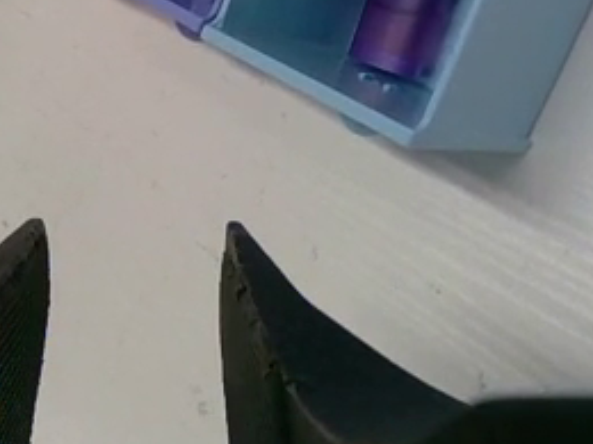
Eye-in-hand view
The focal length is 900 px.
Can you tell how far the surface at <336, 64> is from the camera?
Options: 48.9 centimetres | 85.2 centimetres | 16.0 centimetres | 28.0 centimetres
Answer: 28.0 centimetres
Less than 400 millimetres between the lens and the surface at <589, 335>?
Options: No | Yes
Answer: Yes
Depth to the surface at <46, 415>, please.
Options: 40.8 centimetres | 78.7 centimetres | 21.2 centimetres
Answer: 40.8 centimetres
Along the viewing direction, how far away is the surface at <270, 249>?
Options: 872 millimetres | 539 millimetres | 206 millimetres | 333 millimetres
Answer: 333 millimetres
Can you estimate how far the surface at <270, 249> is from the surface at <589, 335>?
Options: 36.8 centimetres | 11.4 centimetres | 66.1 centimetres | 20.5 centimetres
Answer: 11.4 centimetres
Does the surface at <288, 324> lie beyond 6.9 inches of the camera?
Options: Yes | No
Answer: No
